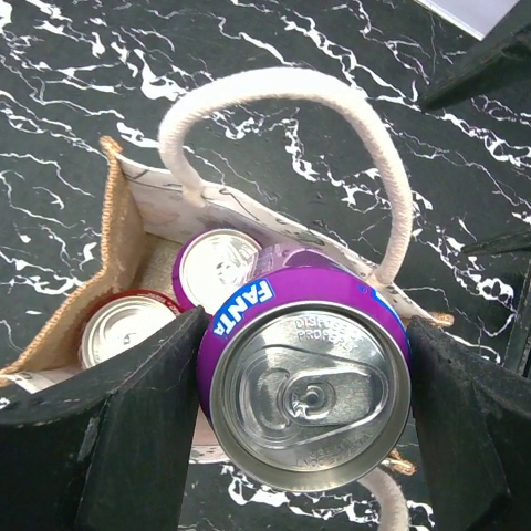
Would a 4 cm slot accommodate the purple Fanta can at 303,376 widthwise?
no

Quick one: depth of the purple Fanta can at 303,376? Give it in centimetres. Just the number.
11.4

